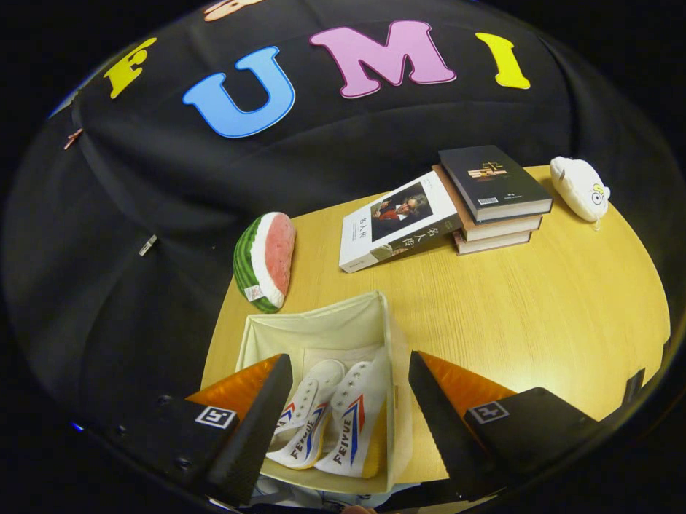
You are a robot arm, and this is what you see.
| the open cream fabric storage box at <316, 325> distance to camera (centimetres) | 31.2 |
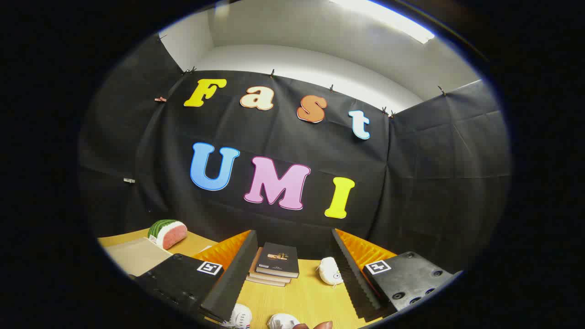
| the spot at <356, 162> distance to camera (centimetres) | 101.6 |
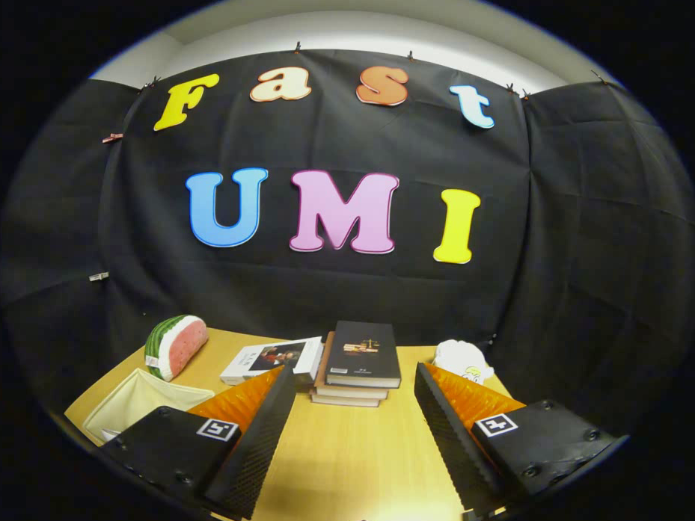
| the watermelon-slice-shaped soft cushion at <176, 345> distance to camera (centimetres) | 53.5 |
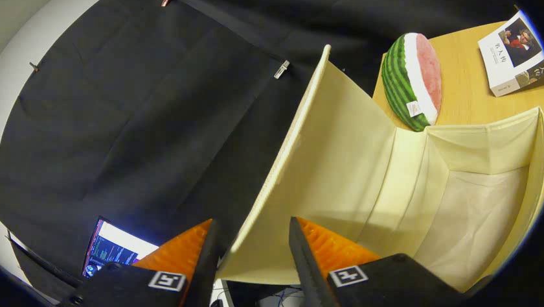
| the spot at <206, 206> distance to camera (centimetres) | 82.7 |
